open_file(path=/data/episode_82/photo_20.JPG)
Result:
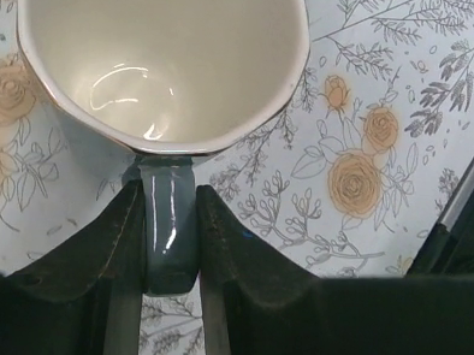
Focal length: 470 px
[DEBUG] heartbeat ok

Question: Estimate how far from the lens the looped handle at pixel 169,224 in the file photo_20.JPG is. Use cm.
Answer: Along the camera's viewing axis, the looped handle at pixel 169,224 in the file photo_20.JPG is 12.4 centimeters out.

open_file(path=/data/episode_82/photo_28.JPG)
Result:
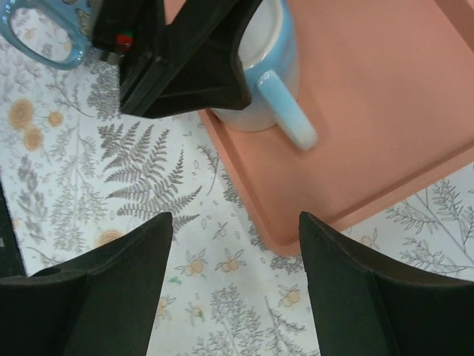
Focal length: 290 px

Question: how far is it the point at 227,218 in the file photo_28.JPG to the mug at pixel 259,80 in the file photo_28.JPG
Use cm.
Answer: The point at 227,218 in the file photo_28.JPG and the mug at pixel 259,80 in the file photo_28.JPG sit about 14.1 centimeters from each other.

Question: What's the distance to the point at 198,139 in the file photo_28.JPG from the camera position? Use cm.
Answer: The distance from the camera to the point at 198,139 in the file photo_28.JPG is 29.8 centimeters.

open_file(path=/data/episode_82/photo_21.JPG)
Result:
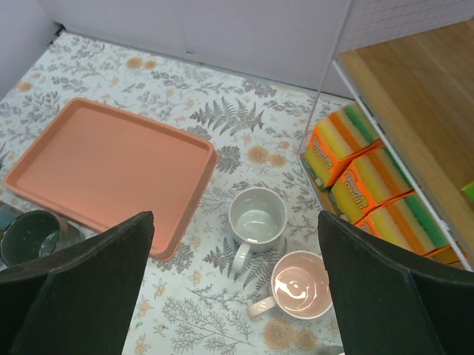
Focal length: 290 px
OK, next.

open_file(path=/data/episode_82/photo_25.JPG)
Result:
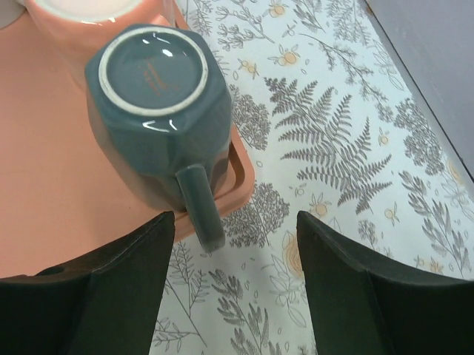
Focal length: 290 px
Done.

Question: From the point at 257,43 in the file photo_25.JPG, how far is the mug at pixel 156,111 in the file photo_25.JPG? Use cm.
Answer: Straight-line distance, the point at 257,43 in the file photo_25.JPG to the mug at pixel 156,111 in the file photo_25.JPG: 21.0 centimeters.

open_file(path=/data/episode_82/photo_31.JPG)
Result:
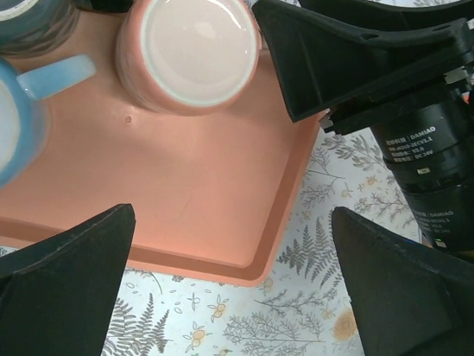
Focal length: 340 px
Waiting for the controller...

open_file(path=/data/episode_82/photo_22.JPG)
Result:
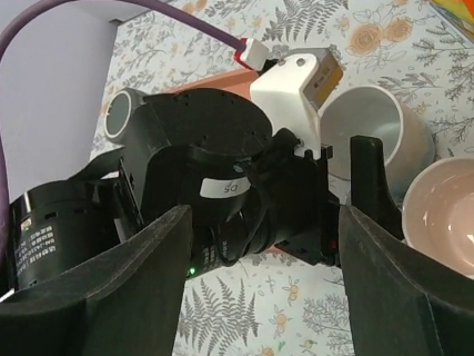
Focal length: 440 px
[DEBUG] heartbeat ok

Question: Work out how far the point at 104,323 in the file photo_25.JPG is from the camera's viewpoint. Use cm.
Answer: The estimated depth of the point at 104,323 in the file photo_25.JPG from the camera is 7.3 centimeters.

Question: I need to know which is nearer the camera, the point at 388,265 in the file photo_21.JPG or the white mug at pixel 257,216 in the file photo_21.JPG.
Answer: Weighing the point at 388,265 in the file photo_21.JPG against the white mug at pixel 257,216 in the file photo_21.JPG for camera distance, the nearer is the point at 388,265 in the file photo_21.JPG.

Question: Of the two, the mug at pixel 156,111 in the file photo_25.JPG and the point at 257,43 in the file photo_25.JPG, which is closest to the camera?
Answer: Between the mug at pixel 156,111 in the file photo_25.JPG and the point at 257,43 in the file photo_25.JPG, the one closer to the camera is the mug at pixel 156,111 in the file photo_25.JPG.

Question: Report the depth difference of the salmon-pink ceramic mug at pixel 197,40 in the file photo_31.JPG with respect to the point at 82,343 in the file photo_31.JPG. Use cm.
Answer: The depth offset of the salmon-pink ceramic mug at pixel 197,40 in the file photo_31.JPG relative to the point at 82,343 in the file photo_31.JPG is 9.4 centimeters.

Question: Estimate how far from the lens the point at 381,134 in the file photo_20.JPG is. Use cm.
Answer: Seen from the camera, the point at 381,134 in the file photo_20.JPG lies at a depth of 30.8 centimeters.

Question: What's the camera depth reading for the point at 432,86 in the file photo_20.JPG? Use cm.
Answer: Along the camera's viewing axis, the point at 432,86 in the file photo_20.JPG is 32.9 centimeters out.

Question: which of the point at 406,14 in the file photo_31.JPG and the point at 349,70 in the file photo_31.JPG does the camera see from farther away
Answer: Of the pair the point at 406,14 in the file photo_31.JPG and the point at 349,70 in the file photo_31.JPG, the one farther out is the point at 406,14 in the file photo_31.JPG.

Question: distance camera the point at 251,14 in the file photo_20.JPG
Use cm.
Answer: Looking through the camera, the point at 251,14 in the file photo_20.JPG is about 14.2 centimeters away.

